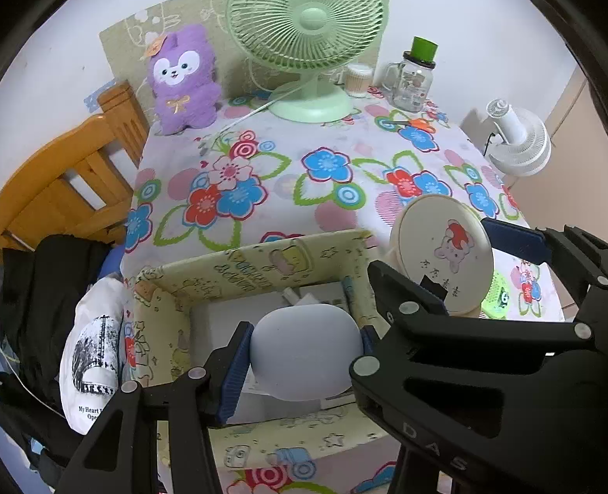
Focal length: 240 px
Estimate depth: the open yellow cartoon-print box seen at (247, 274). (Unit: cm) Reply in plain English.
From the lens, the open yellow cartoon-print box seen at (247, 274) is about 19.6 centimeters away.
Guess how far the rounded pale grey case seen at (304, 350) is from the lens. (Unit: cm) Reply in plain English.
The rounded pale grey case seen at (304, 350) appears at a camera distance of 9.7 centimeters.
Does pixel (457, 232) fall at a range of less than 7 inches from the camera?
Yep.
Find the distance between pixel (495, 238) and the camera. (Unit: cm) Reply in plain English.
From where the picture was taken, pixel (495, 238) is about 11.8 centimeters away.
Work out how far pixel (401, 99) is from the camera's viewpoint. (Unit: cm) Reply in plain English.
From where the picture was taken, pixel (401, 99) is about 43.1 centimeters away.
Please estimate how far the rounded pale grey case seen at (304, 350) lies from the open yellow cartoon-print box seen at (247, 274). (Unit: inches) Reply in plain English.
In the real scene, the rounded pale grey case seen at (304, 350) and the open yellow cartoon-print box seen at (247, 274) are separated by 4.4 inches, point to point.
